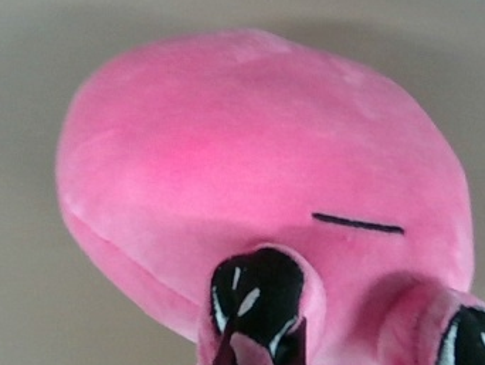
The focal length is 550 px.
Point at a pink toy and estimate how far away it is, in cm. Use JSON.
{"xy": [227, 154], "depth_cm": 18.4}
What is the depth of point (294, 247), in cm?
17.1
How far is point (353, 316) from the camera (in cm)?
17.4
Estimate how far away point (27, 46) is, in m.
0.36
